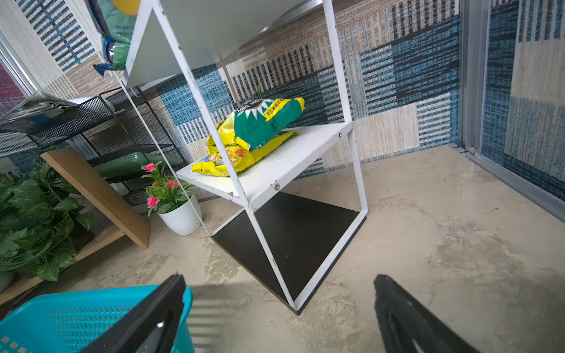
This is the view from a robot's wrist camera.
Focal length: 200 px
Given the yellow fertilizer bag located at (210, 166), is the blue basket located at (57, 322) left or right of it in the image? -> left
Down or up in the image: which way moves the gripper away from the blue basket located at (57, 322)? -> up
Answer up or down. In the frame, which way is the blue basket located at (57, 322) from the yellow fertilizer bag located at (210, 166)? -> down
